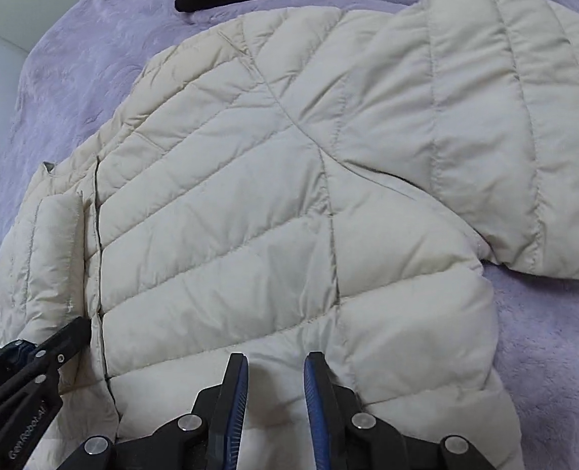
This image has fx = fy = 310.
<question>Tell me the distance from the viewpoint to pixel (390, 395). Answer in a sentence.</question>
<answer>Pixel (390, 395) sits 9.7 centimeters from the camera.</answer>
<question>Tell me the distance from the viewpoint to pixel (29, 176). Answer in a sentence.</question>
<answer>Pixel (29, 176) sits 34.6 centimeters from the camera.</answer>
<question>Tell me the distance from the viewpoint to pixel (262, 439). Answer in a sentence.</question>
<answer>Pixel (262, 439) sits 10.5 centimeters from the camera.</answer>
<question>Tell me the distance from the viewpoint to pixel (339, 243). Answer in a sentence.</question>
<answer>Pixel (339, 243) sits 11.6 centimeters from the camera.</answer>
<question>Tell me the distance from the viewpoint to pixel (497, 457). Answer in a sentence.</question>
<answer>Pixel (497, 457) sits 7.1 centimeters from the camera.</answer>
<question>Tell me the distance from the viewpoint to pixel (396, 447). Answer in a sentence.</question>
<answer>Pixel (396, 447) sits 5.9 centimeters from the camera.</answer>
